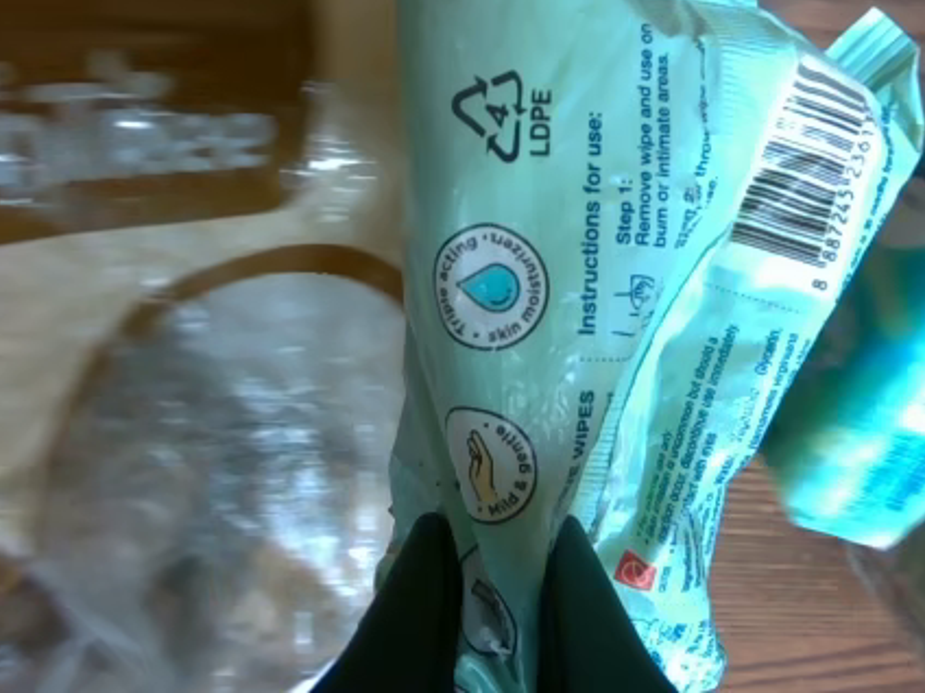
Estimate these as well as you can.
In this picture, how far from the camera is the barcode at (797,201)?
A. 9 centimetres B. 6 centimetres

A

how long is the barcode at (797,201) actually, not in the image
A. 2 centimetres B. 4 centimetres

A

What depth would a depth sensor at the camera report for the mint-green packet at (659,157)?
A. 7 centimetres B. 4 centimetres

A

